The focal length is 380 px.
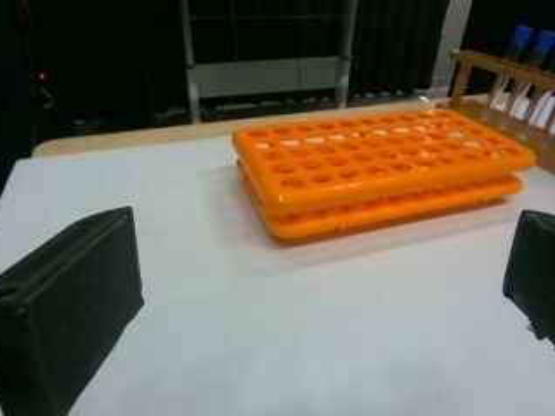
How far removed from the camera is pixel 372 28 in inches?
90.45

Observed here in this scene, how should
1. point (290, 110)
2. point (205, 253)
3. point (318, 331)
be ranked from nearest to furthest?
point (318, 331) < point (205, 253) < point (290, 110)

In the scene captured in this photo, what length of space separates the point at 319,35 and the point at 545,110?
1813mm

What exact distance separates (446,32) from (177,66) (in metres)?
1.80

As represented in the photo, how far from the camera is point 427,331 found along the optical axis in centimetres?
22.1

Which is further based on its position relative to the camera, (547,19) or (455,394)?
(547,19)

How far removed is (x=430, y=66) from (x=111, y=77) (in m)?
2.08

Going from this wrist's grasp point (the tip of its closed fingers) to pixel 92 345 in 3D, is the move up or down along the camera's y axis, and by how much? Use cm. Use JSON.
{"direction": "down", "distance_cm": 1.9}

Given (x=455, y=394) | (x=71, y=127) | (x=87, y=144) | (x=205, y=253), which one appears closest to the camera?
(x=455, y=394)

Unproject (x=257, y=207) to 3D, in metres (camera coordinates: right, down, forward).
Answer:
(-0.016, -0.001, 0.301)

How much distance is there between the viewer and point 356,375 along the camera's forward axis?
19.7 cm

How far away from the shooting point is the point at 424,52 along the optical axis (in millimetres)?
2529

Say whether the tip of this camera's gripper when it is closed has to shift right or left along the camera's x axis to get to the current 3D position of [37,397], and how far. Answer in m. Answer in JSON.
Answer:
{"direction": "left", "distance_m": 0.050}

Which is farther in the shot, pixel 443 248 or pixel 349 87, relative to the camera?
pixel 349 87

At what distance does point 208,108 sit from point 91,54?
27.86 inches

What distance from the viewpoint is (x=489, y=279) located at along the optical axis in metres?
0.26

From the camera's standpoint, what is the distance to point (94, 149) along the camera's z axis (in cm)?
45.7

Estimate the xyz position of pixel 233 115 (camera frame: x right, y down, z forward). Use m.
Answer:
(-0.254, -0.537, 2.189)

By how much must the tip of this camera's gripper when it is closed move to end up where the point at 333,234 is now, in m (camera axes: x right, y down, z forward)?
(0.032, 0.014, 0.184)

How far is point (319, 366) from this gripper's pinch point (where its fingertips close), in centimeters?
11.8

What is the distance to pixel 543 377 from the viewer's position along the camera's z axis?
19.7 centimetres

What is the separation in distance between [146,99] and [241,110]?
748mm

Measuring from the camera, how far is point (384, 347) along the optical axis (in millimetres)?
211

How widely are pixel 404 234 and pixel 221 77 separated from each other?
5.261ft

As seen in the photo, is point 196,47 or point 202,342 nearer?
point 202,342

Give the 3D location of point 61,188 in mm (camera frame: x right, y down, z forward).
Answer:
(-197, -18, 348)

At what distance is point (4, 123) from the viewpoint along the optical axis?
4.006ft
